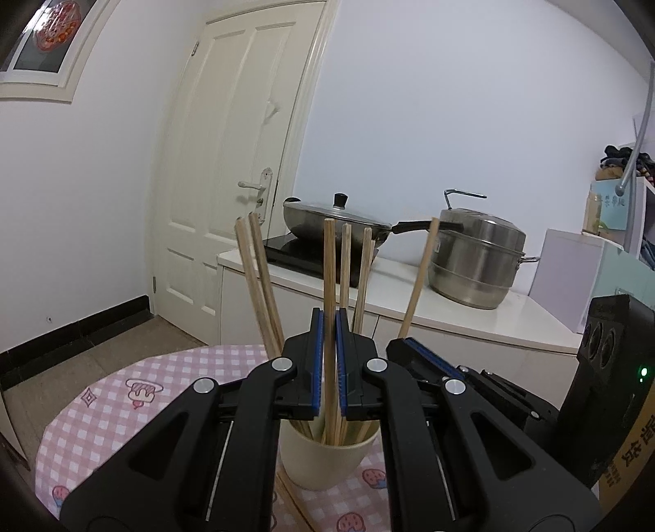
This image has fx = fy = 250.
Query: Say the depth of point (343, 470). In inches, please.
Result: 5.6 in
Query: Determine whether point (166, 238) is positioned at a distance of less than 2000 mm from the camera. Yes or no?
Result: yes
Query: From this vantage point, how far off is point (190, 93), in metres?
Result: 1.064 m
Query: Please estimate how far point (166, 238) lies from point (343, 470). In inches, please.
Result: 58.4 in
